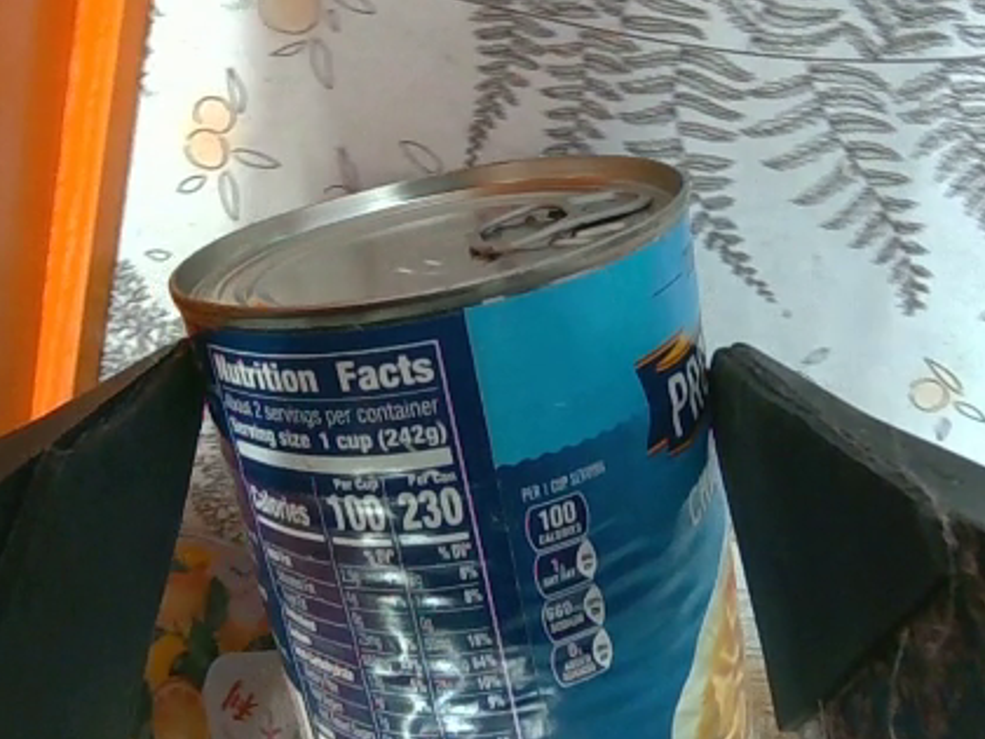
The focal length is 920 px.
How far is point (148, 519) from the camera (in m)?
0.115
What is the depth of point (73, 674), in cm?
9.3
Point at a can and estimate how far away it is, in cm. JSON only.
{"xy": [451, 360], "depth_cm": 10.8}
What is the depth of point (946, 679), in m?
0.072
